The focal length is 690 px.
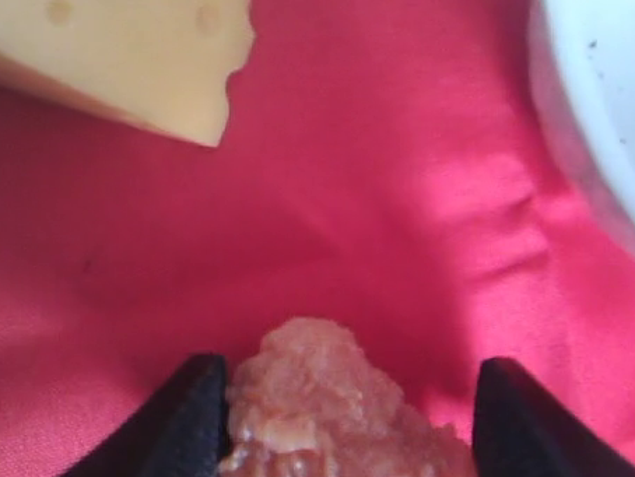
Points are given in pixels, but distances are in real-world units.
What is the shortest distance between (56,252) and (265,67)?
0.161 feet

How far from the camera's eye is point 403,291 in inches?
5.03

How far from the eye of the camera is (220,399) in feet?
0.360

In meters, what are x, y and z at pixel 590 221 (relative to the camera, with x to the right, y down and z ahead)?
(0.053, -0.003, 0.133)

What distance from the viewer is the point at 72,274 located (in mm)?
121

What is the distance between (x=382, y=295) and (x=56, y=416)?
59 millimetres

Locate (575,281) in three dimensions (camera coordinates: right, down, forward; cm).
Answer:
(5.0, 0.8, 13.2)

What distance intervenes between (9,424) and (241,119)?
6.4 centimetres

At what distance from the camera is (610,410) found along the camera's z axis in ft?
0.430

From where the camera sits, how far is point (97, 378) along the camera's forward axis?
0.119 meters

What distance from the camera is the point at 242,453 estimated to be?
0.105m

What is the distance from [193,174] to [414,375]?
0.178 feet

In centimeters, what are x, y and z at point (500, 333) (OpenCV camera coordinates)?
(3.4, 1.8, 12.9)

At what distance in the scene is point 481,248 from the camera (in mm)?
130

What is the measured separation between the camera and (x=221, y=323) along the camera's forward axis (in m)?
0.123

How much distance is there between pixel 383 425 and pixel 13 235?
7.0 cm

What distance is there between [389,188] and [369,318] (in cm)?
2.5

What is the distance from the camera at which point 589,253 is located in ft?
0.436
